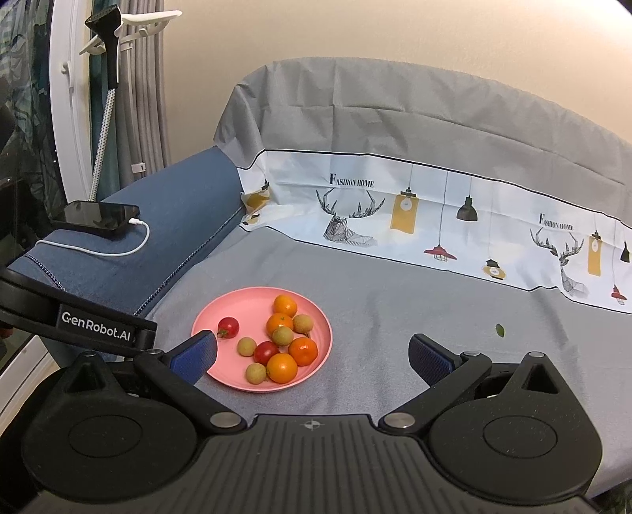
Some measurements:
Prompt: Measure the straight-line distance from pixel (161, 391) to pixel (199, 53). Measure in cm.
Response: About 113.7 centimetres.

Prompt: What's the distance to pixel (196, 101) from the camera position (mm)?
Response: Roughly 905 millimetres from the viewpoint.

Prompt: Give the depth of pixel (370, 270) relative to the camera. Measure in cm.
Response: About 57.8 centimetres.

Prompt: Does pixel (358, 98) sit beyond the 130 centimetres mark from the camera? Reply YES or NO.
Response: NO

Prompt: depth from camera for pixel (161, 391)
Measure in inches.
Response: I'd say 2.6 inches.

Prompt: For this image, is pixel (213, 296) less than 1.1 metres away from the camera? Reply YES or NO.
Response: YES

